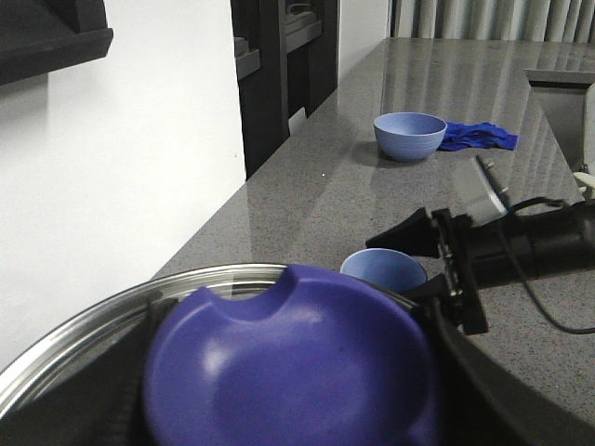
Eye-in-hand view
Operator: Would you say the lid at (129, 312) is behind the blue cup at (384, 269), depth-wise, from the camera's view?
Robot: no
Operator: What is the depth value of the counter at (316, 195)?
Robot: 0.816 metres
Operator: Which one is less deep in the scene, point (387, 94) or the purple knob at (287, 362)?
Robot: the purple knob at (287, 362)
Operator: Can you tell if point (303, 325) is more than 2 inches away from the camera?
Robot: yes
